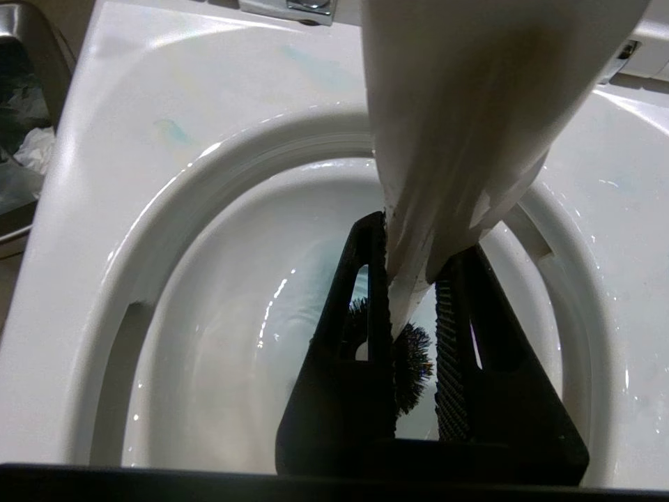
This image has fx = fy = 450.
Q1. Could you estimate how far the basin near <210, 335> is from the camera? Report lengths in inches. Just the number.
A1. 13.8

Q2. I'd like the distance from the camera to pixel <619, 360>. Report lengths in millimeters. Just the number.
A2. 234

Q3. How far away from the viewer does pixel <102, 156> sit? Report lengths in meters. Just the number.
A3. 0.260

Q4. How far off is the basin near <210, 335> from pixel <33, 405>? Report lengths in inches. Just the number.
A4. 5.1

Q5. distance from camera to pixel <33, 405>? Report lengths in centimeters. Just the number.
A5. 23.4

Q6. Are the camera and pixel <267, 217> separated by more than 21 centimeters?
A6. yep

